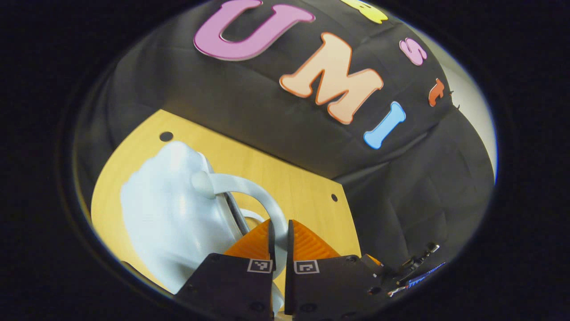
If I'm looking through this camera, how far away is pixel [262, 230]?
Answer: It's about 11.1 centimetres away.
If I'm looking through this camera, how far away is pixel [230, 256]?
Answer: It's about 6.3 centimetres away.
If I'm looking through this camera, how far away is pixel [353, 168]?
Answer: It's about 76.6 centimetres away.
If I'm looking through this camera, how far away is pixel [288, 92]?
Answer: It's about 42.9 centimetres away.
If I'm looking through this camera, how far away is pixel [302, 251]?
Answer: It's about 8.1 centimetres away.
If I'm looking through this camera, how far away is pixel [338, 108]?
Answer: It's about 48.5 centimetres away.
